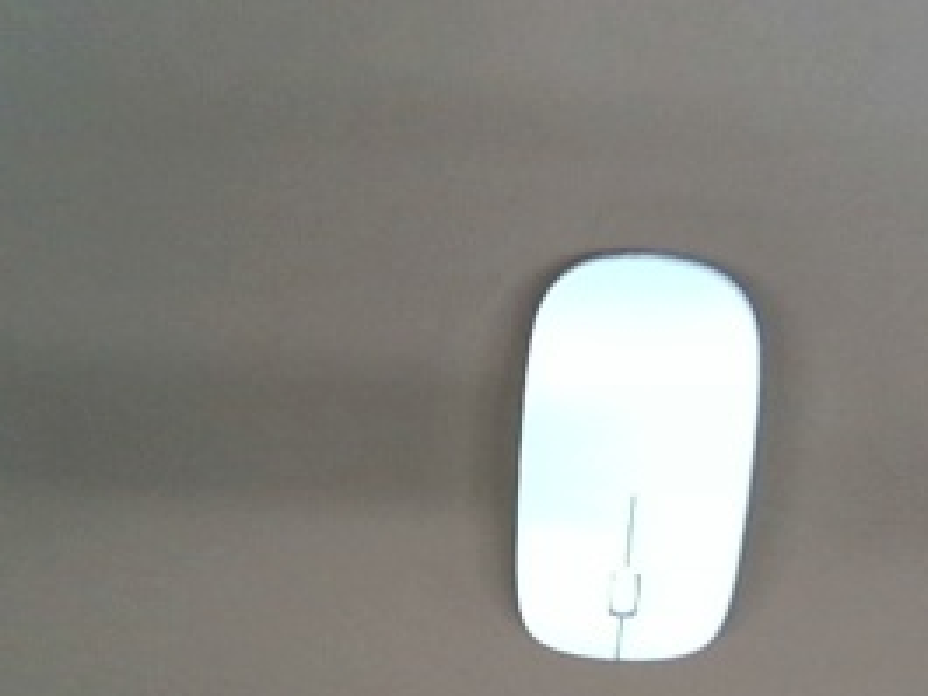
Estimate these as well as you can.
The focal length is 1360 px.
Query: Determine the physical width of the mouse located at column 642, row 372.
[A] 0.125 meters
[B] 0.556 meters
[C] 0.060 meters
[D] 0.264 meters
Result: C
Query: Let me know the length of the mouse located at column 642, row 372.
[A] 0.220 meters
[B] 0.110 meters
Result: B
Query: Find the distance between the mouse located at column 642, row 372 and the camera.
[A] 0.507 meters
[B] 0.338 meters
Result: B
